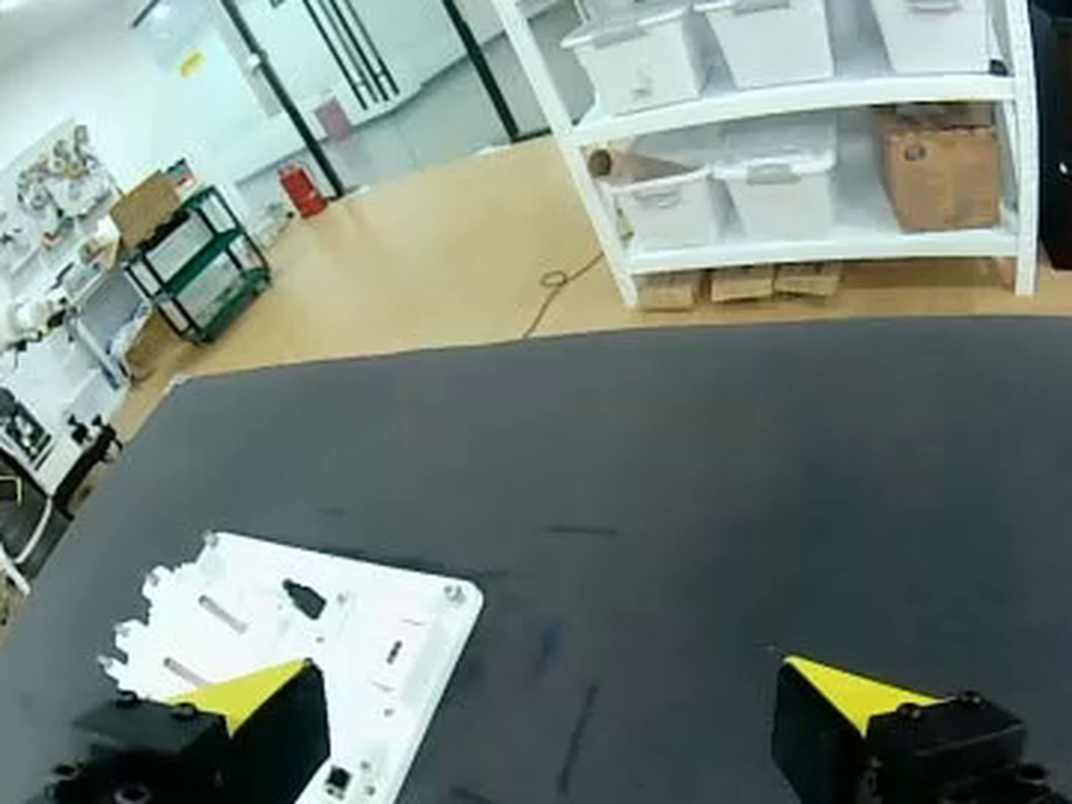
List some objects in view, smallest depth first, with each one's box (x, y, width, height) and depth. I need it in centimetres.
white metal shelf: [575, 45, 440, 98]; 105.6 cm
cardboard box: [875, 104, 126, 128]; 114.7 cm
white plastic bin: [715, 119, 122, 122]; 131.4 cm
white metal shelf: [625, 197, 393, 77]; 135.3 cm
cardboard box: [774, 262, 69, 36]; 148.3 cm
white plastic bin: [604, 140, 120, 110]; 150.2 cm
cardboard box: [709, 265, 65, 39]; 154.6 cm
cardboard box: [637, 271, 66, 39]; 165.3 cm
cardboard box: [110, 173, 72, 77]; 260.3 cm

